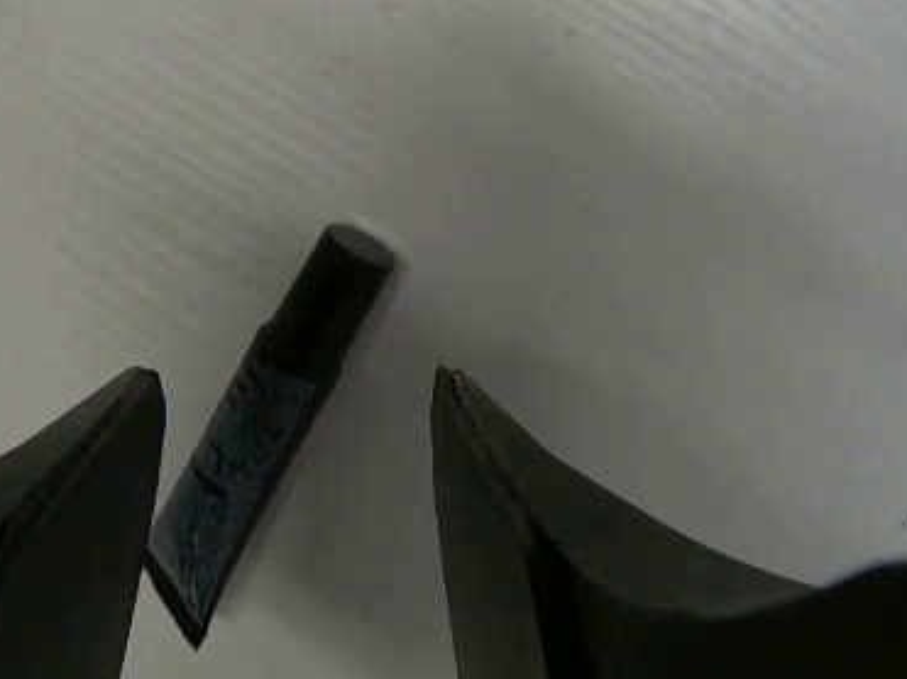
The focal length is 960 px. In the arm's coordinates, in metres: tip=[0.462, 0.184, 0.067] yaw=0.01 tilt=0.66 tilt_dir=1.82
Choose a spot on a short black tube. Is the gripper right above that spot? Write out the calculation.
Short black tube: pixel (331, 284)
Where the gripper would land: (340, 323)
Error right in the image ≈ -0.002 m
Error up in the image ≈ 0.008 m
Image right, in the arm's axes = (cos(yaw), sin(yaw)) = (cos(0.01), sin(0.01)) = (1.000, 0.010)
Image up, in the arm's axes = (-sin(yaw), cos(yaw)) = (-0.010, 1.000)
Move = error right × image right + error up × image up = -0.002 × (1.000, 0.010) + 0.008 × (-0.010, 1.000) = (-0.002, 0.008) m
New position = tip + move = (0.462, 0.184) + (-0.002, 0.008) = (0.460, 0.192) m
Length of the move = √((-0.002)² + 0.008²) = 0.008 m
Lined up (within 0.02 m)? 0.008 < 0.02, so yes
